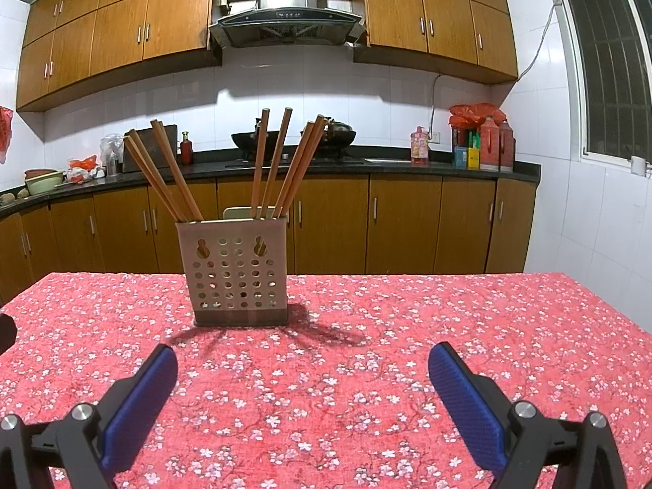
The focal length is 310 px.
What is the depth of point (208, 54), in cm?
144.0
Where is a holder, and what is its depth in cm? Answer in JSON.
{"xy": [234, 258], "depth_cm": 35.4}
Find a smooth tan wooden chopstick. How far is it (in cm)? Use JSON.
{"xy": [309, 127], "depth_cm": 27.4}
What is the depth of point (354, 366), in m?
0.314
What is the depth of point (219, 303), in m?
0.382
